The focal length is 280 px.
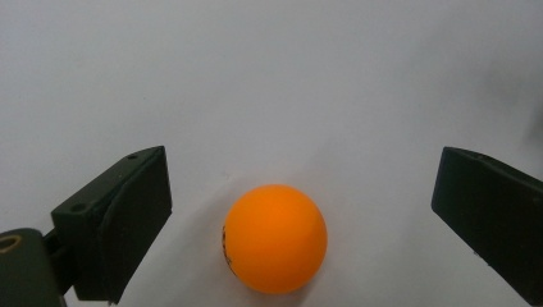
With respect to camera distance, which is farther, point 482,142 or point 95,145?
point 482,142

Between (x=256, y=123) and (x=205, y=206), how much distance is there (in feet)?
0.189

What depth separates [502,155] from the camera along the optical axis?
17.6 centimetres

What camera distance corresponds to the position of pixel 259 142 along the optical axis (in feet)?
0.513

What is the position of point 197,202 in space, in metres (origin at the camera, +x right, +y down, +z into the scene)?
(-0.035, 0.023, 0.133)

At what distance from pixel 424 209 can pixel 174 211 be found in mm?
128

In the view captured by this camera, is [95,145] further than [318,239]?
Yes

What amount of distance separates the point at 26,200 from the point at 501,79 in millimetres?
316

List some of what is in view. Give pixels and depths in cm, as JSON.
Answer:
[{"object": "ball", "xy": [275, 238], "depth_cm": 9.5}]

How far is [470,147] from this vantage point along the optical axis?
17.6 cm

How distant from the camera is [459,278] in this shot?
130 mm

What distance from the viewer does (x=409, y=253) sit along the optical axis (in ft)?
0.436

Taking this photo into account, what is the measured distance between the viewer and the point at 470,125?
0.186 metres

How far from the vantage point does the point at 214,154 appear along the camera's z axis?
149 mm

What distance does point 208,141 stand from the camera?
0.499 ft

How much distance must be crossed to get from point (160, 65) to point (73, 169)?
0.268ft

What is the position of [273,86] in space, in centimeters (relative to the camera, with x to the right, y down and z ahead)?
(0.1, -4.4, 18.1)
